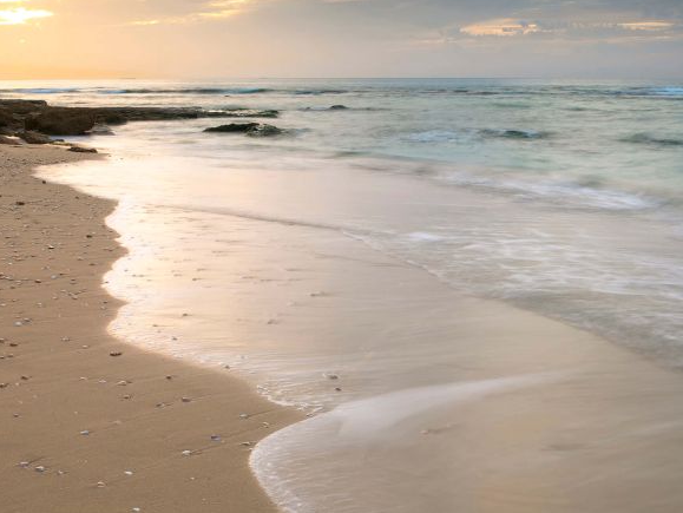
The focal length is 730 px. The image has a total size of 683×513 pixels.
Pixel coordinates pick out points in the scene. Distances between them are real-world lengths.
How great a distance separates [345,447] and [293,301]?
95.6 inches

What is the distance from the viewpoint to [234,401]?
394cm

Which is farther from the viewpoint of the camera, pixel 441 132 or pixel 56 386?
pixel 441 132

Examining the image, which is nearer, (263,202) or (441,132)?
(263,202)

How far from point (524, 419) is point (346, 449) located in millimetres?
957

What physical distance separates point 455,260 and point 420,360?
304 centimetres

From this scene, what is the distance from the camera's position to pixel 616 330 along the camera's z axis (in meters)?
5.19

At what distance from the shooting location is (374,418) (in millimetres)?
3772

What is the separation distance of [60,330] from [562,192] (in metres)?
10.8

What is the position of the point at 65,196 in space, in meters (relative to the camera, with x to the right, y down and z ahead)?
(-4.10, -0.91, 10.97)

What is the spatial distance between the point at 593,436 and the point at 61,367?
9.73 feet

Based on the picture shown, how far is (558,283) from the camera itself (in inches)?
257

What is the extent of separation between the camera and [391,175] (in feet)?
53.2

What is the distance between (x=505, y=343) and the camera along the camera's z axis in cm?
491

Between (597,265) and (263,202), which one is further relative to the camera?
(263,202)

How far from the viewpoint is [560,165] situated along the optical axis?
60.3 feet

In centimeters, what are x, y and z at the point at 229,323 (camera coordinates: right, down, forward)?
(-79, 47, 523)

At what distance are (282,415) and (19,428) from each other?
1.24 metres

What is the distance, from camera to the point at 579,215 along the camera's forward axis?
10823 mm

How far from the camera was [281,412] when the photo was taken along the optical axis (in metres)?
3.83

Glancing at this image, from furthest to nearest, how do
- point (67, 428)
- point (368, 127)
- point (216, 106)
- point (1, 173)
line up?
point (216, 106)
point (368, 127)
point (1, 173)
point (67, 428)

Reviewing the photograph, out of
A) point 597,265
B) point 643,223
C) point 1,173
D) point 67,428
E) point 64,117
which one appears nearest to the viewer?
point 67,428

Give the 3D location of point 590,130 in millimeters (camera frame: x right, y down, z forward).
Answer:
(10465, -5305, 29820)
